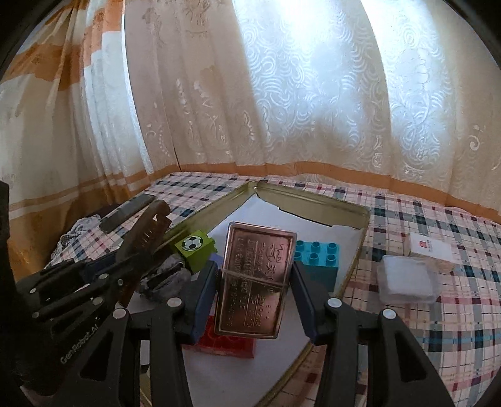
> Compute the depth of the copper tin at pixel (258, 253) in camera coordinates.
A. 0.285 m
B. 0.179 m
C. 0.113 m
C
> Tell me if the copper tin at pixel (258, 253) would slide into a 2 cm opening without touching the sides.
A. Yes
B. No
B
